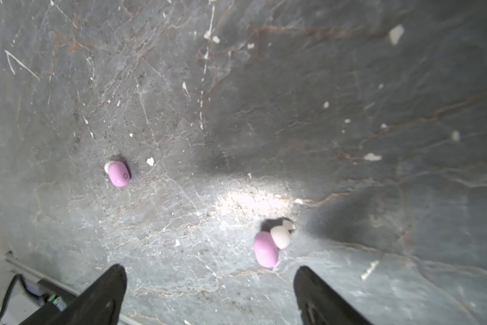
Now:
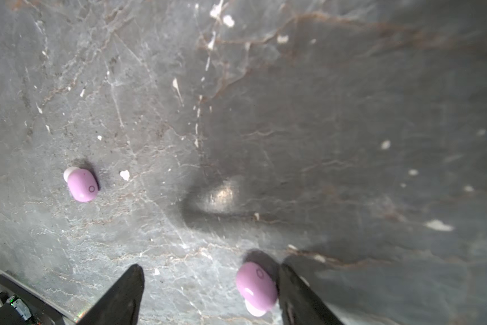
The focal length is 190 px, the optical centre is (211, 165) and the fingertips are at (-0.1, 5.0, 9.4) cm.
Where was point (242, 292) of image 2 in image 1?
[246, 246]
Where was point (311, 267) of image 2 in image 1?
[294, 210]
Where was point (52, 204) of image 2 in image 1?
[92, 199]
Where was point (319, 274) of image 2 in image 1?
[301, 215]
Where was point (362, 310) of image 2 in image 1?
[337, 240]
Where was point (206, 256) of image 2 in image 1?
[215, 218]
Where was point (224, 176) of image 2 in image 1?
[222, 148]
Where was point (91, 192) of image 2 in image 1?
[125, 178]
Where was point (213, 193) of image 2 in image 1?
[216, 163]
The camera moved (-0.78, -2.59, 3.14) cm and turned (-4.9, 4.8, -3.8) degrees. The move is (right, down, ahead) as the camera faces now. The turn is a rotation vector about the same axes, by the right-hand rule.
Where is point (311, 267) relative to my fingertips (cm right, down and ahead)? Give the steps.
Match in image 1: (294, 210)
Lens distortion: small
Corrected for the turn = (294, 210) rotated by (4.9, -4.8, 3.8) degrees = (272, 197)
Shift in y = 197 - 267 = -70 px
Pixels from centre = 197 - 165 = 32 px
Depth = (focal length × move down - pixels from centre × move ahead) / shift = (190 × (-2.59) - 32 × 3.14) / (-70) = (-492.1 - 100.48) / (-70) = -592.58 / (-70) = 8.5 cm
Right of the camera ≈ 4.5 cm
Down from the camera ≈ 4.2 cm
Offset = (right, down, depth) - fingertips = (4.5, 4.2, 8.5) - (-0.1, 5.0, 9.4) = (4.6, -0.8, -0.9) cm
Between the fingers? maybe
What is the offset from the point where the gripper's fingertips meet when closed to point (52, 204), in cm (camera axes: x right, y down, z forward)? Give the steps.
Match in image 1: (92, 199)
Lens distortion: small
Corrected for the turn = (92, 199) rotated by (4.9, -4.8, 3.8) degrees = (68, 175)
Shift in y = 175 - 204 = -29 px
Pixels from centre = 175 - 165 = 10 px
Depth = (focal length × move down - pixels from centre × move ahead) / shift = (190 × (-2.59) - 10 × 3.14) / (-29) = (-492.1 - 31.4) / (-29) = -523.5 / (-29) = 18.1 cm
Right of the camera ≈ -15.1 cm
Down from the camera ≈ 3.5 cm
Offset = (right, down, depth) - fingertips = (-15.1, 3.5, 18.1) - (-0.1, 5.0, 9.4) = (-15.0, -1.5, 8.7) cm
Between the fingers? no
